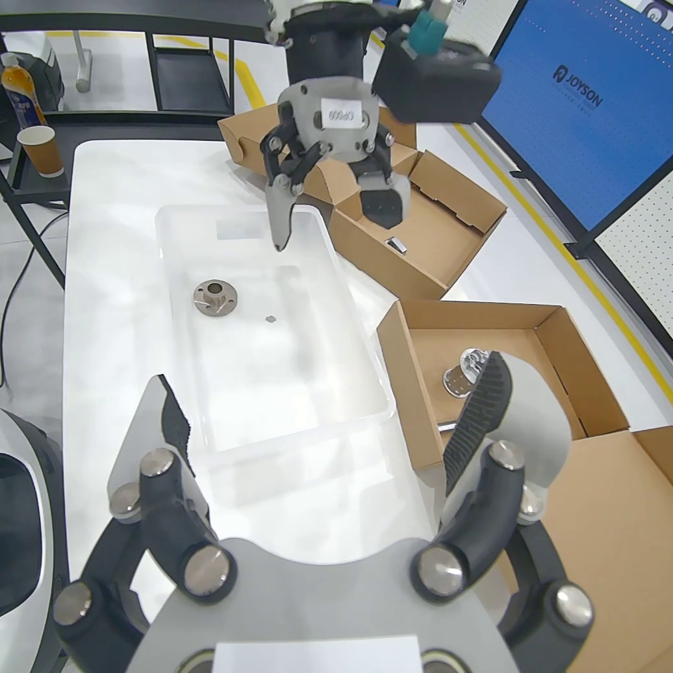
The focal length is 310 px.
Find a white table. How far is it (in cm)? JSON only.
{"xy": [109, 193], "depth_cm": 43.7}
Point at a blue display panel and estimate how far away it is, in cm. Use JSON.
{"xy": [614, 97], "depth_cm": 126.9}
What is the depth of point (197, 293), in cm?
38.8
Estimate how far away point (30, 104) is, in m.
0.672
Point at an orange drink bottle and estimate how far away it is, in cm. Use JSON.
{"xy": [19, 97], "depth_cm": 65.2}
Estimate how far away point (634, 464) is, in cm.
35.7
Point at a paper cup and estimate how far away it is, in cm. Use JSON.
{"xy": [37, 152], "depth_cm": 65.6}
